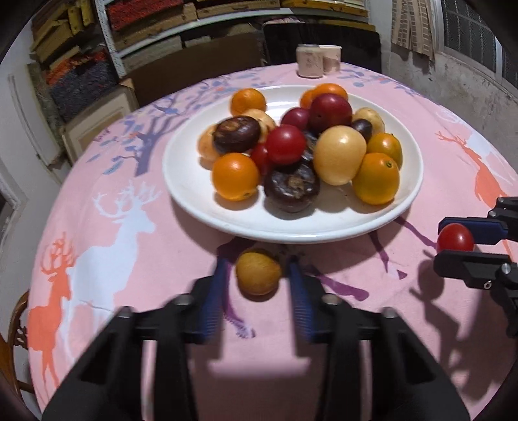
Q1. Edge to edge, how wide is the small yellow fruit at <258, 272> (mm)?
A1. about 26 mm

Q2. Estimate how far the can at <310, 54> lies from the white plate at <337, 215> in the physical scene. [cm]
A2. about 43.5 cm

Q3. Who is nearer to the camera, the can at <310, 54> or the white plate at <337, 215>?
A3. the white plate

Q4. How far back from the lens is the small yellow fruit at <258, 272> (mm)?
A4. about 106 mm

